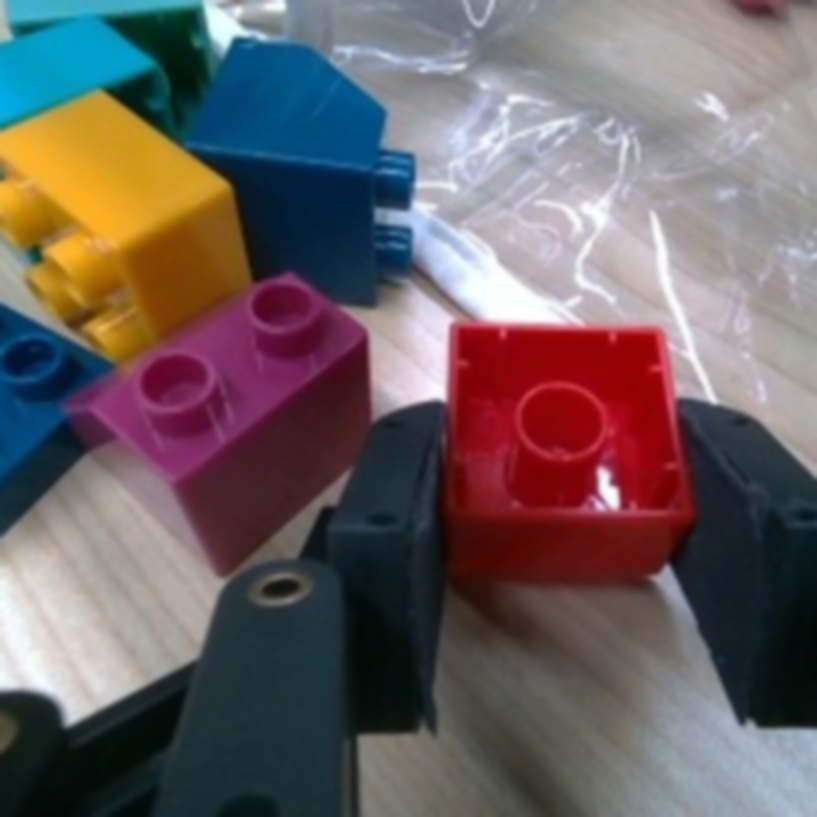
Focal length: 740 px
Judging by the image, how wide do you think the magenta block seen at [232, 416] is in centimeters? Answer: 3.2 cm.
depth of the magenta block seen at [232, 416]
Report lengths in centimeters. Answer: 9.2 cm.
